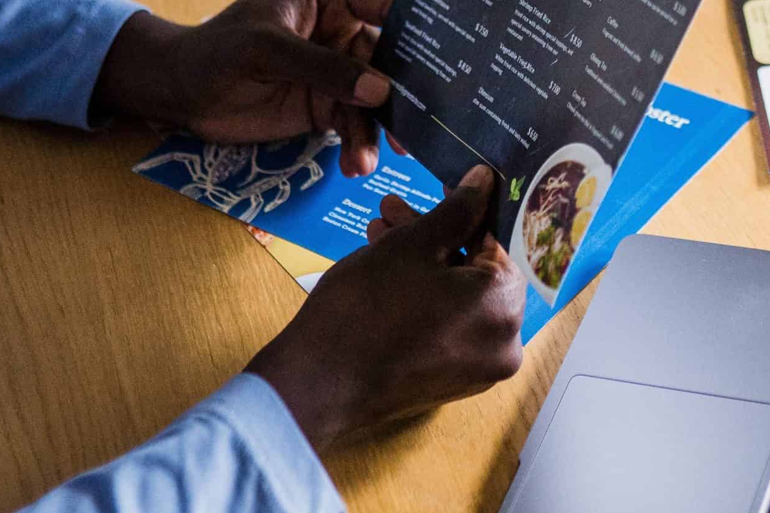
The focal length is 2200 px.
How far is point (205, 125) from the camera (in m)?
1.083
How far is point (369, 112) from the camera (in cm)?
104.0
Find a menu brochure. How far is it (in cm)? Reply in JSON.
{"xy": [343, 204], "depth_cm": 106.7}
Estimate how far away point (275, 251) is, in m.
1.044
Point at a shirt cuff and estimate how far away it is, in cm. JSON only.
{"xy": [285, 479], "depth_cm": 90.3}
